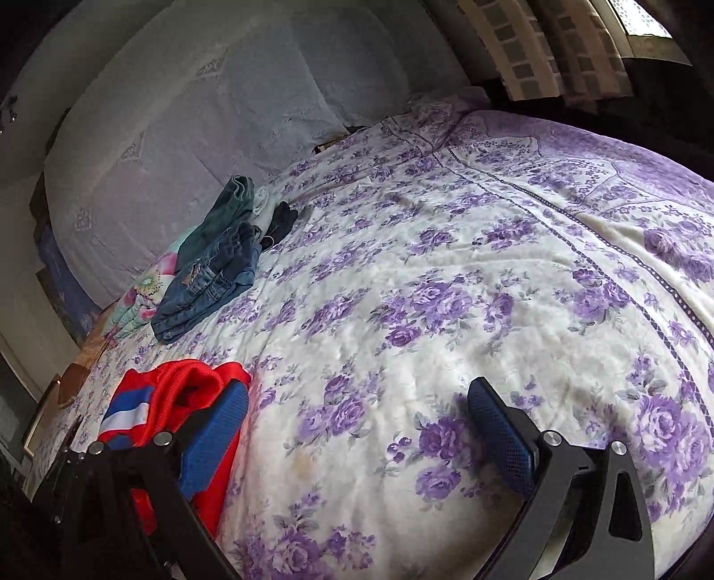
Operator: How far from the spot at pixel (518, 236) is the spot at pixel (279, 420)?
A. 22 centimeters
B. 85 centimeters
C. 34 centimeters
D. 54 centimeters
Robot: A
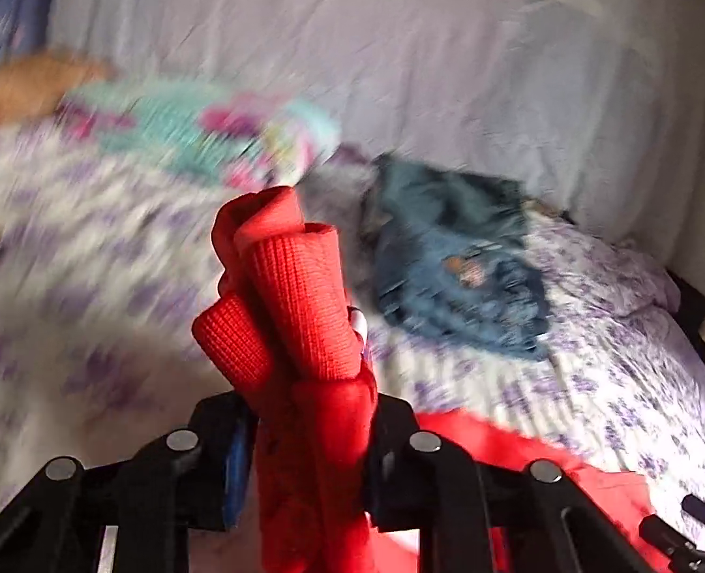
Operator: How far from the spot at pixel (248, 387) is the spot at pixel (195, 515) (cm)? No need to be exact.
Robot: 3 centimeters
